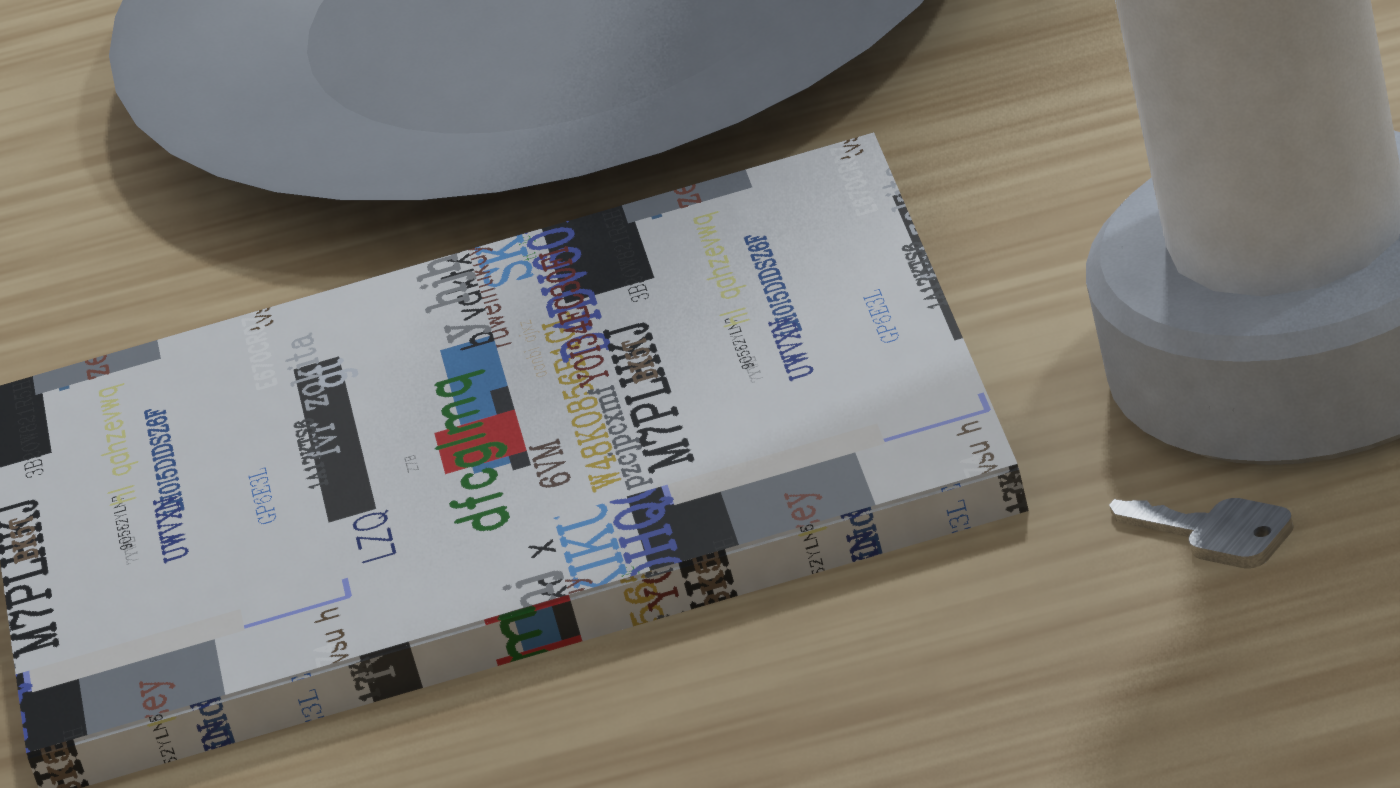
<question>Distance, point x=727, y=470 to the key seen at x=1218, y=529?
A. 1.20 m B. 0.12 m C. 0.25 m D. 0.55 m</question>
<answer>B</answer>
<question>How distant is point x=147, y=664 from point x=582, y=416?
A. 0.47 m B. 0.06 m C. 0.12 m D. 0.24 m</question>
<answer>C</answer>
<question>How far into the scene is the book seen at x=483, y=462, counting from the camera?
A. 6.12 m B. 2.15 m C. 3.63 m D. 1.28 m</question>
<answer>D</answer>
<question>what is distance of the key seen at x=1218, y=529 to the camera
A. 2.21 m B. 1.21 m C. 0.66 m D. 0.36 m</question>
<answer>B</answer>
<question>Range to point x=665, y=289?
A. 1.32 m B. 2.70 m C. 0.65 m</question>
<answer>A</answer>
<question>How far does point x=147, y=664 lie from the point of view of this shot?
A. 2.61 m B. 1.24 m</question>
<answer>B</answer>
